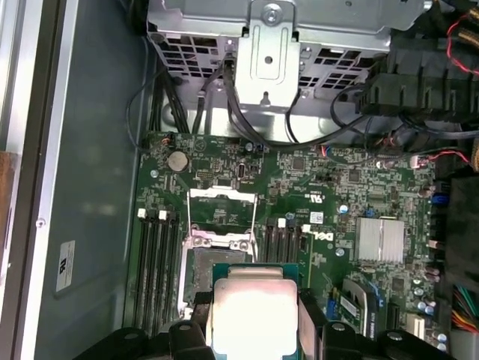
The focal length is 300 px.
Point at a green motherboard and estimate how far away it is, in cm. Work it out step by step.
Position in the image: (352, 223)
Endpoints: (132, 232), (428, 250)
Apparent span = √((428 − 132)² + (250 − 232)²) = 297 px
Actual span ≈ 30.1 cm
Distance from the camera = focal length × actual span / apparent span = 300 × 30.1 / 297 = 30.4 cm
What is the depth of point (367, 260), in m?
0.295
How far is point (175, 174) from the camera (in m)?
0.304
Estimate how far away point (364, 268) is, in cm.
29.7
